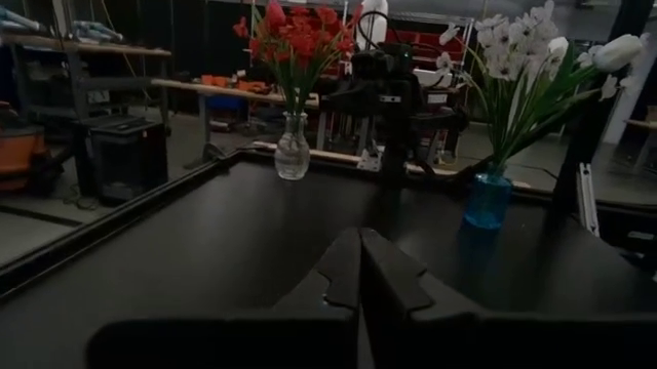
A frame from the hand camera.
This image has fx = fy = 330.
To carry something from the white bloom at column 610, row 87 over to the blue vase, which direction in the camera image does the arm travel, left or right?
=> Left
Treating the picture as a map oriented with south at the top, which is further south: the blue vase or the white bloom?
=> The white bloom
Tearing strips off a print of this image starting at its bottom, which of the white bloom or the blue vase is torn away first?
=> The blue vase
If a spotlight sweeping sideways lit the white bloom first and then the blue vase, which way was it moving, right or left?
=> Left
